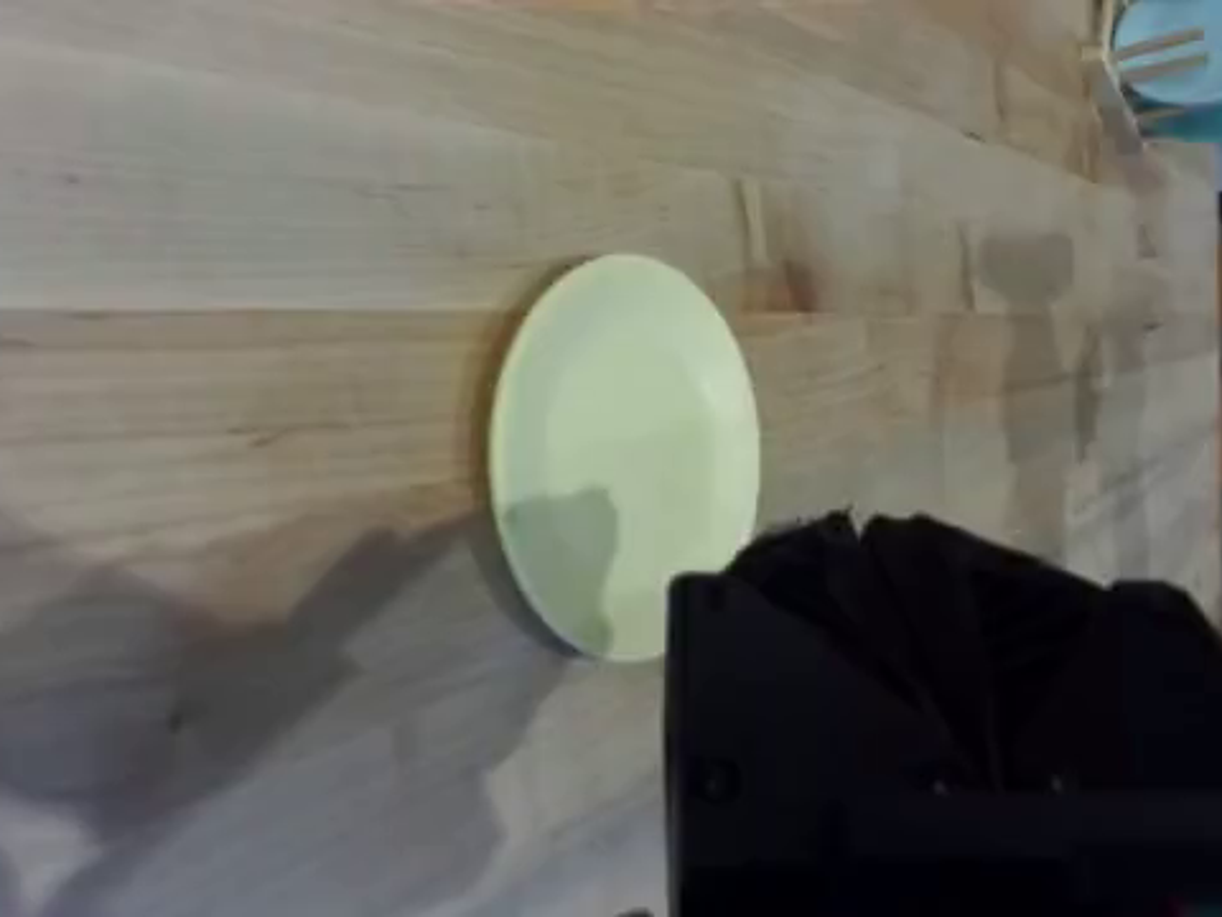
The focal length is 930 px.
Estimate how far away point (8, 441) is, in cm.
15.2
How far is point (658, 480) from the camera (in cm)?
27.9
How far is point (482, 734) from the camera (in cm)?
22.9
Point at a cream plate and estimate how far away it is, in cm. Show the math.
Location: (622, 421)
Opposite edges: (623, 255), (623, 661)
Size in the image = 661 - 255 = 406 px
Actual size ≈ 11.5 cm
Depth = focal length × actual size / size in the image = 930 × 11.5 / 406 = 26.3 cm
